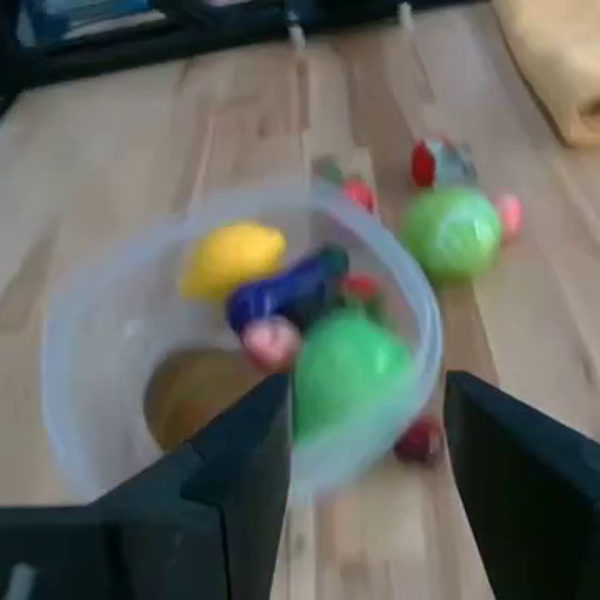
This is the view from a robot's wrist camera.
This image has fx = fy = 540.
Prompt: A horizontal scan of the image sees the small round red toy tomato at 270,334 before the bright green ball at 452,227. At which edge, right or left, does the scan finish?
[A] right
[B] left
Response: [A]

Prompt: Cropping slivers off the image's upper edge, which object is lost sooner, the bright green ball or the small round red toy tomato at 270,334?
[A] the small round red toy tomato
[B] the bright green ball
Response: [B]

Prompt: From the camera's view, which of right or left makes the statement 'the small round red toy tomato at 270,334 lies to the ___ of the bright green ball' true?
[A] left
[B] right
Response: [A]

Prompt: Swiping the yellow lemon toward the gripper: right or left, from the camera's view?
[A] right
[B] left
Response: [A]

